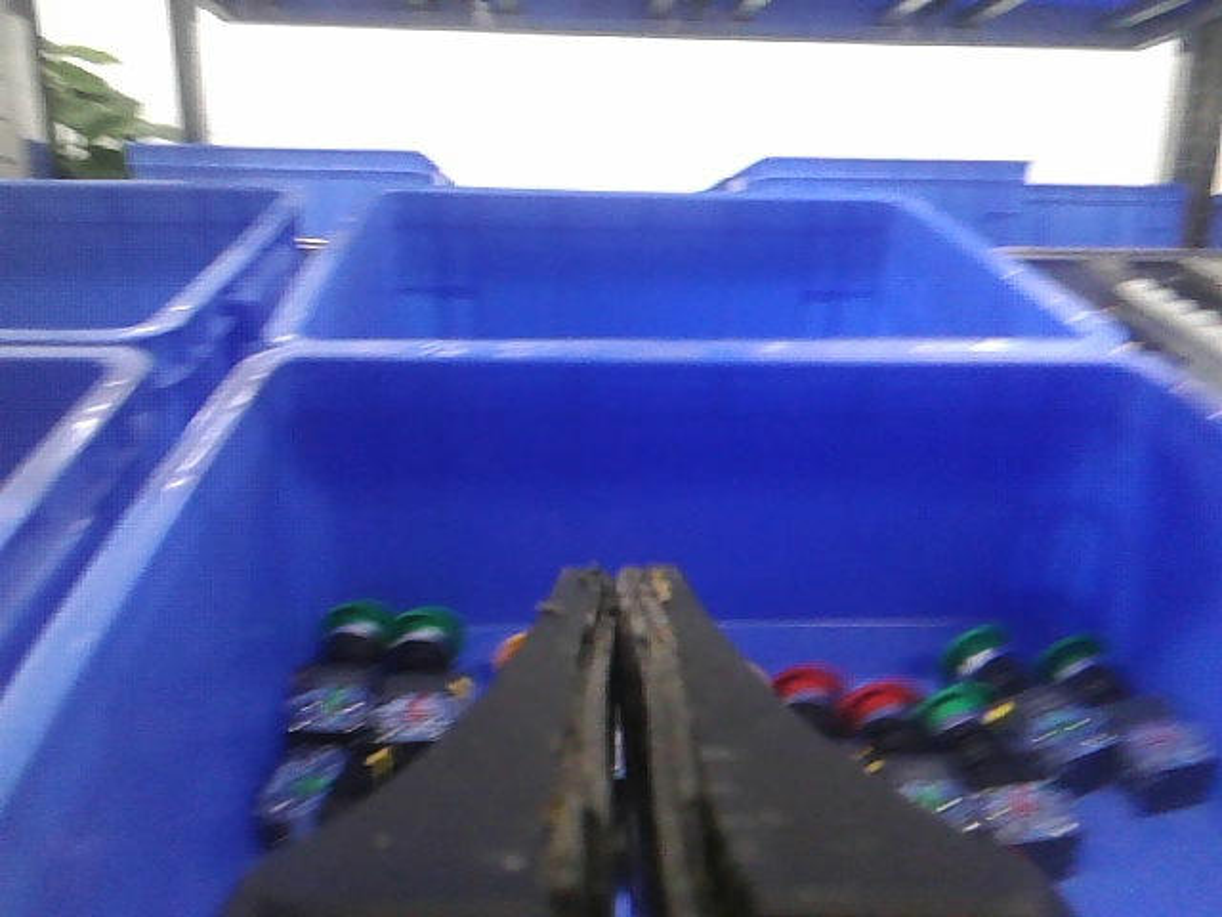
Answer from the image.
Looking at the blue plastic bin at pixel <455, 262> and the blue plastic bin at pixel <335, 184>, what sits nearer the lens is the blue plastic bin at pixel <455, 262>.
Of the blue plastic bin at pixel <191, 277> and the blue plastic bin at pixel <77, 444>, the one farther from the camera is the blue plastic bin at pixel <191, 277>.
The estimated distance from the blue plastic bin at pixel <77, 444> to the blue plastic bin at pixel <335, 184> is 1013 mm.
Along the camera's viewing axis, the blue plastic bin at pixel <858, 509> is 474 mm out.
